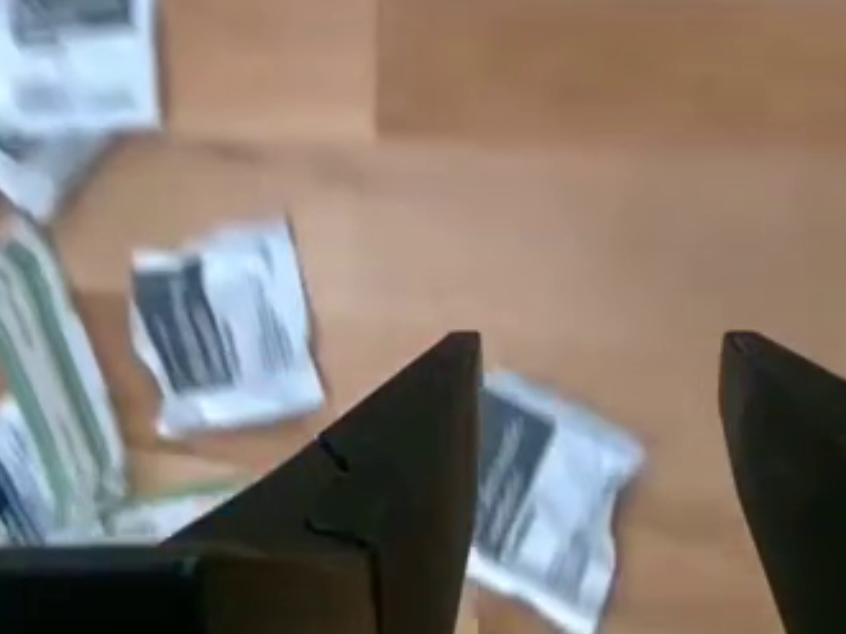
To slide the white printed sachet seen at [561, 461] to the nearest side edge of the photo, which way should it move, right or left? right
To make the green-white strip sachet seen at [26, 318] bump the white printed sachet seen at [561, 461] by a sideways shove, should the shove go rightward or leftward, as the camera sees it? rightward
